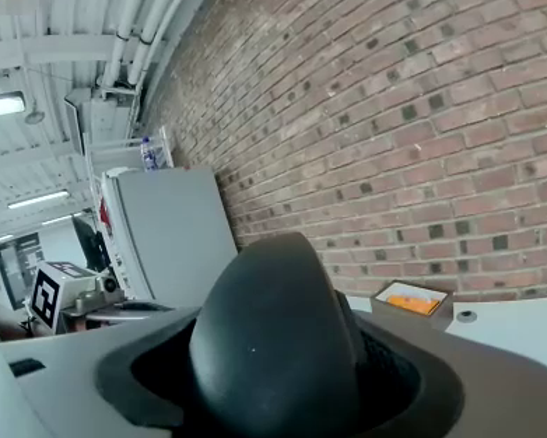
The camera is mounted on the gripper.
Q: From this vantage point, how far off is the spot at (288, 123), in cm? Number only.
A: 79.6
Q: How far into the scene is the spot at (386, 270), counting from the camera, in cm? Number only.
A: 67.7
Q: Estimate the distance from the camera to the spot at (167, 177). Answer in cm. Number only.
A: 96.1
Q: Would you say the spot at (232, 98) is behind the spot at (417, 242), depth-wise, from the camera's view?
A: yes
Q: Could you estimate how far the spot at (344, 45) is from the camera, in cm? Number only.
A: 54.6
